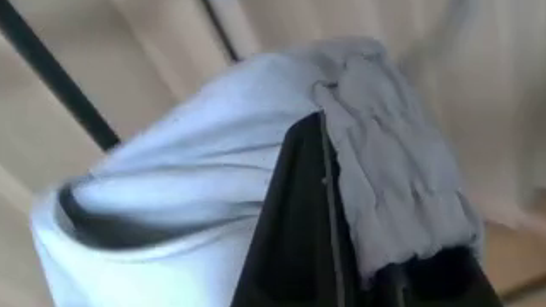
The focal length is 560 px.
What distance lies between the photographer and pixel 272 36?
77.9 centimetres

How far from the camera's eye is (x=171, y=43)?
73.1cm

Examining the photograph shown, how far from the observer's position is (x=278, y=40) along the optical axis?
0.79 meters

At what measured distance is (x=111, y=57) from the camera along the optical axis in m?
0.75

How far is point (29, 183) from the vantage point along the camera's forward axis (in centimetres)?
88.1

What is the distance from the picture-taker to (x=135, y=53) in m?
0.74

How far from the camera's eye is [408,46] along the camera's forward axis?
826mm
